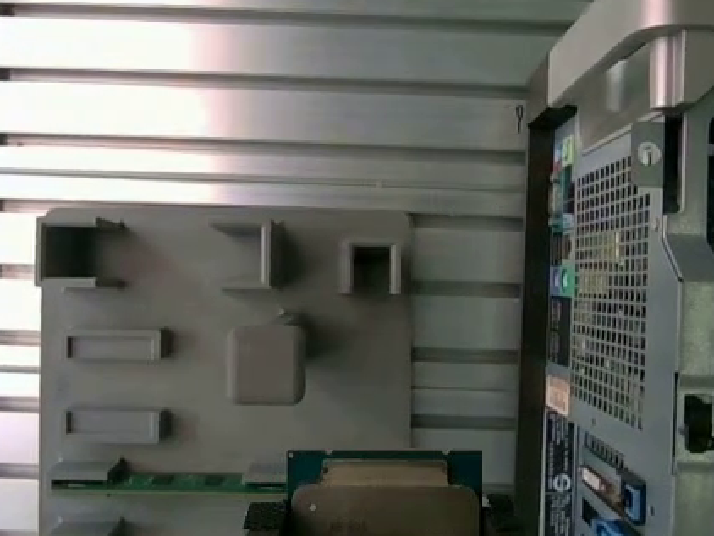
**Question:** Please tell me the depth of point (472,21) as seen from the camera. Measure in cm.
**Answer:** About 40.7 centimeters.

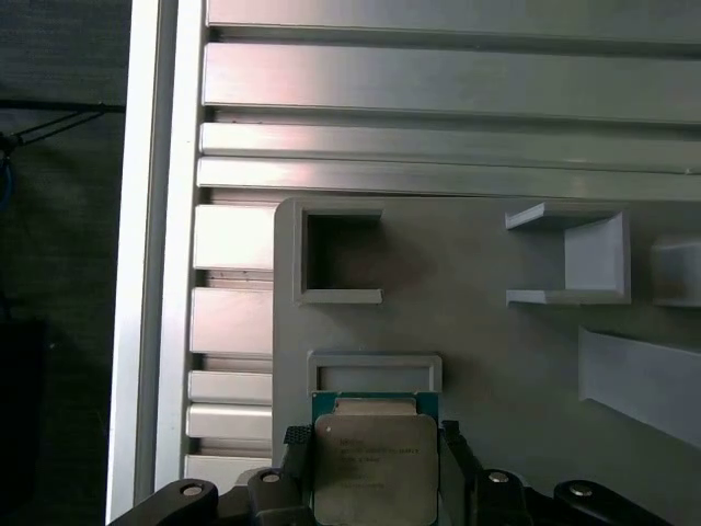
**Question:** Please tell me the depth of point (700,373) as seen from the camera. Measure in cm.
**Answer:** About 13.4 centimeters.

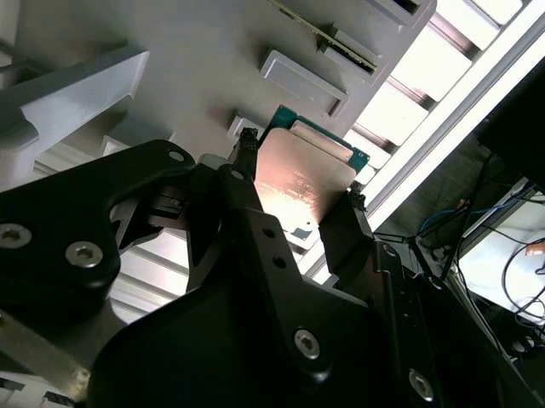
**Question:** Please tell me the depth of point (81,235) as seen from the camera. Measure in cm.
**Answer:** About 6.7 centimeters.

